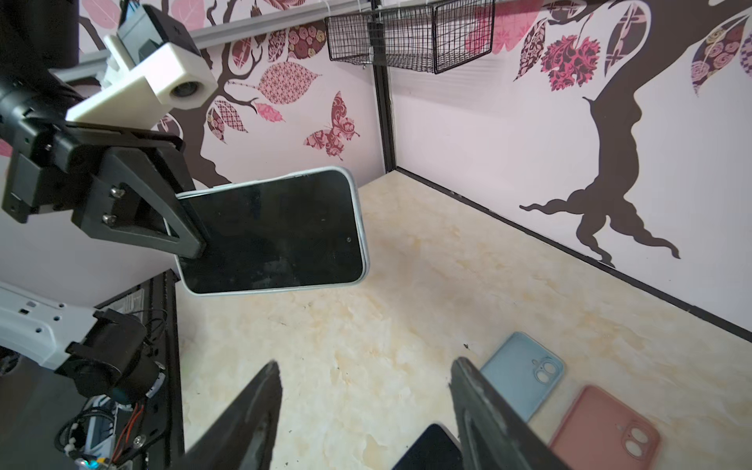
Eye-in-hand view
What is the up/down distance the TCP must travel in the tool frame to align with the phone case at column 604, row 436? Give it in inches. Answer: down: 10.1
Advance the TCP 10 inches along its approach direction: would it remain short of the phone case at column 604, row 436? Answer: nope
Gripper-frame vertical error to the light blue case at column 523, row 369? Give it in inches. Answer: down: 9.9
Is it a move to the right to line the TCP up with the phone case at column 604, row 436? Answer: yep
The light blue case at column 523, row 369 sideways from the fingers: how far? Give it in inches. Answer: right: 8.8
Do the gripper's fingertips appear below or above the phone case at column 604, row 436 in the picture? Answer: above
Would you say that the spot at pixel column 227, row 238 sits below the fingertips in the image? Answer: nope
